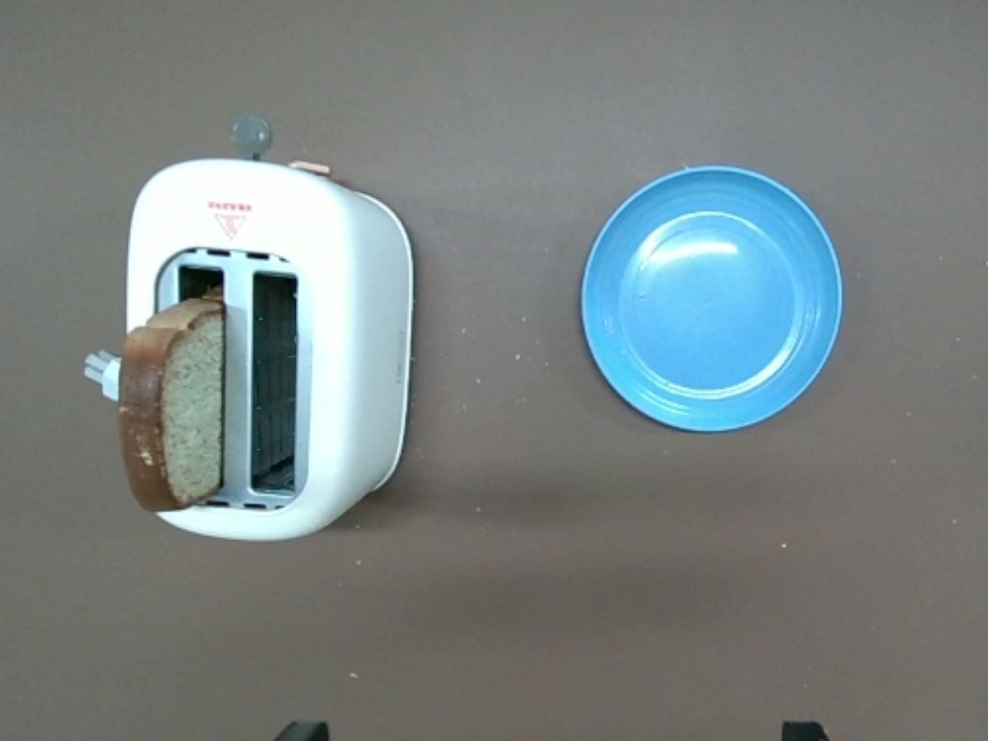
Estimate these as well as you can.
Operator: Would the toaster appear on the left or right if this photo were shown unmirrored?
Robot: Left.
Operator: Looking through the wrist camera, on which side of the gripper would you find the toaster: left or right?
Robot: Left.
